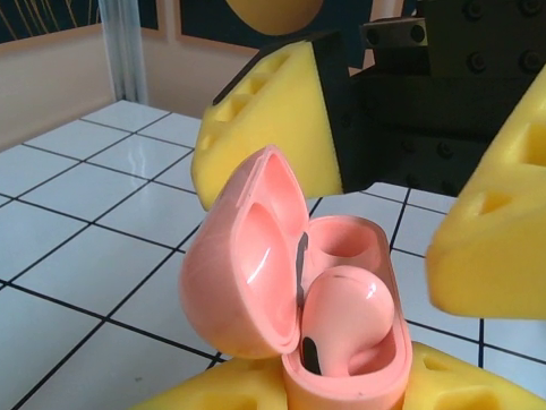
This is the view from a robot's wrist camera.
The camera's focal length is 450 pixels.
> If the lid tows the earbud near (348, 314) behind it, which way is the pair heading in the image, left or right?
left
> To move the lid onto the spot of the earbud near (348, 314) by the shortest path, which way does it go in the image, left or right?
right
